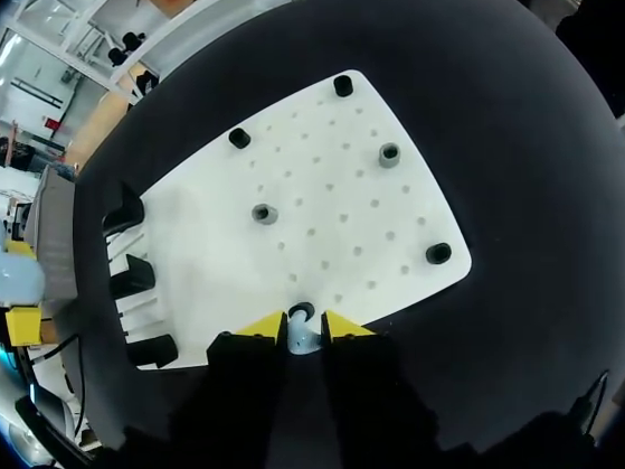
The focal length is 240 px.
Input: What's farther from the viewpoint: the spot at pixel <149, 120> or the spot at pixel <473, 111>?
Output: The spot at pixel <149, 120>.
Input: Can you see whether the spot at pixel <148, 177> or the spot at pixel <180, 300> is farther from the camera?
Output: The spot at pixel <148, 177>.
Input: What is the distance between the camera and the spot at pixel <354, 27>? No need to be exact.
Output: Approx. 157 mm.
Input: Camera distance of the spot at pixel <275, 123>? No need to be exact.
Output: Approx. 153 mm.
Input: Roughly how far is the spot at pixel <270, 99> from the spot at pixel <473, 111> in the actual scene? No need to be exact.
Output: Approx. 157 mm.
